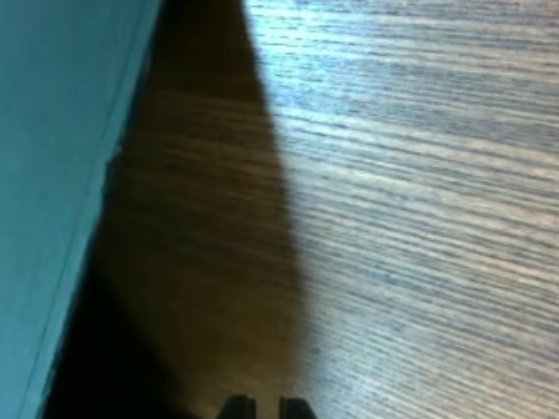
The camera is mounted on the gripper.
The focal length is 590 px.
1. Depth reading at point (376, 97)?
13.7 centimetres.
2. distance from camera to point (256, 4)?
14.9 centimetres.
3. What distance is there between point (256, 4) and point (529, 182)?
7.8 centimetres.
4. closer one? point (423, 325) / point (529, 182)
Point (529, 182).
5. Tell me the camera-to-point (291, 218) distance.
15.8 centimetres.
